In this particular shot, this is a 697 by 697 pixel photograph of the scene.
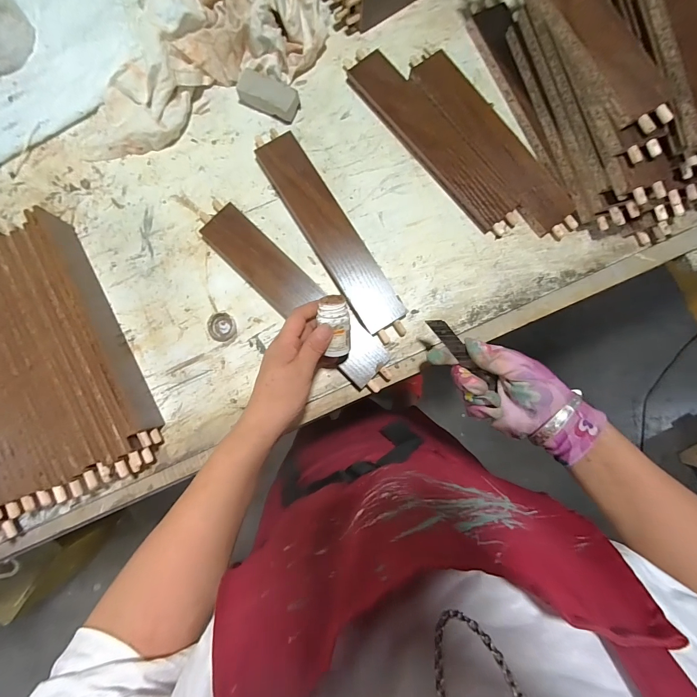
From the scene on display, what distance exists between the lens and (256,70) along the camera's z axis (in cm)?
41.6

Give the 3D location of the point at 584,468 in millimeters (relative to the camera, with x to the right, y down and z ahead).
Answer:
(220, 112, 327)

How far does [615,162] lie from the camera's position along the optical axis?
14.10 inches

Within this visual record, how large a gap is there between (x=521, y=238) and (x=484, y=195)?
0.069 metres

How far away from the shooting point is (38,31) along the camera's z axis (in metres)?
0.426

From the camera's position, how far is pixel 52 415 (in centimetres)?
34.0

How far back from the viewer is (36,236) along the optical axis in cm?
35.4

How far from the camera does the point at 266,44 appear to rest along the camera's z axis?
396 millimetres

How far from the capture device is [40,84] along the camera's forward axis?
41.8 cm

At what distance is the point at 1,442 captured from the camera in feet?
1.109

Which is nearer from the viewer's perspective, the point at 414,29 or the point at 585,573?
the point at 585,573

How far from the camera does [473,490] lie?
0.240 meters

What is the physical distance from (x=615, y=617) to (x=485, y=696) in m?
0.072

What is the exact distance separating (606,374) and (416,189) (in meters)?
1.348

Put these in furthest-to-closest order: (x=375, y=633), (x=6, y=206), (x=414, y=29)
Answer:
(x=414, y=29)
(x=6, y=206)
(x=375, y=633)

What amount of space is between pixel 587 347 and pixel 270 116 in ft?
4.777

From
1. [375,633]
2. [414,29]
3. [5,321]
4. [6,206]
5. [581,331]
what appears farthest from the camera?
[581,331]

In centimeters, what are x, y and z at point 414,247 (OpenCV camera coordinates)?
(7.9, -12.1, 41.9)

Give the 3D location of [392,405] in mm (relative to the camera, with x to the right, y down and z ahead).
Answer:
(163, 212, 1294)

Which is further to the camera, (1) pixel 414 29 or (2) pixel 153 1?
(1) pixel 414 29

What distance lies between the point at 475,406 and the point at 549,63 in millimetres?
396

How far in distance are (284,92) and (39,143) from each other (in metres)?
0.297

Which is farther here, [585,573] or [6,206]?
[6,206]
